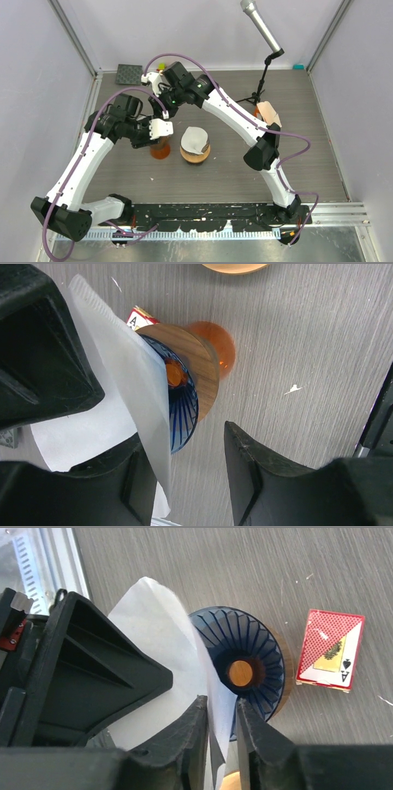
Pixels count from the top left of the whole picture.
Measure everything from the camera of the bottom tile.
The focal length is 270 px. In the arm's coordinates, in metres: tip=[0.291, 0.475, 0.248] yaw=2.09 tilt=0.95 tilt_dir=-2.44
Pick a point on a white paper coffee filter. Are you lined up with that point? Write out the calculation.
White paper coffee filter: pixel (153, 627)
Spot straight below the gripper: (266, 692)
Offset right in the image ≈ -0.047 m
Offset up in the image ≈ 0.047 m
Image right, in the arm's axes = (cos(yaw), sin(yaw)) = (cos(2.09), sin(2.09)) = (-0.496, 0.868)
Image up, in the arm's axes = (-sin(yaw), cos(yaw)) = (-0.868, -0.496)
Move = offset right * image right + offset up * image up = -0.047 * (-0.496, 0.868) + 0.047 * (-0.868, -0.496) = (-0.017, -0.064) m
Goal = tip + move = (0.291, 0.475) + (-0.017, -0.064) = (0.274, 0.411) m
Distance to move = sqrt((-0.017)^2 + (-0.064)^2) = 0.066 m
Lined up (within 0.02 m)? 0.066 >= 0.02, so no
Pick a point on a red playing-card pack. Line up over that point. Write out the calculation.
Red playing-card pack: pixel (330, 650)
Spot straight below the gripper: (266, 692)
Offset right in the image ≈ 0.081 m
Offset up in the image ≈ 0.053 m
Image right, in the arm's axes = (cos(yaw), sin(yaw)) = (cos(2.09), sin(2.09)) = (-0.496, 0.868)
Image up, in the arm's axes = (-sin(yaw), cos(yaw)) = (-0.868, -0.496)
Move = offset right * image right + offset up * image up = 0.081 * (-0.496, 0.868) + 0.053 * (-0.868, -0.496) = (-0.086, 0.044) m
Goal = tip + move = (0.291, 0.475) + (-0.086, 0.044) = (0.205, 0.519) m
Distance to move = sqrt((-0.086)^2 + 0.044^2) = 0.097 m
Lined up to begin with (within 0.02 m)? 0.097 >= 0.02, so no
